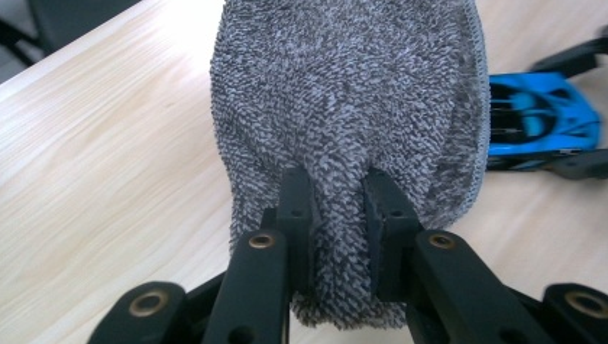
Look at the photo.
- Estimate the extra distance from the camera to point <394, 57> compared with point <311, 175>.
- 32 millimetres
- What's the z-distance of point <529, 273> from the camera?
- 183 millimetres
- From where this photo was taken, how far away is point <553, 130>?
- 195 millimetres
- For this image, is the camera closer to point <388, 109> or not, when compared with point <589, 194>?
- yep
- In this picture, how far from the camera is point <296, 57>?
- 138 millimetres
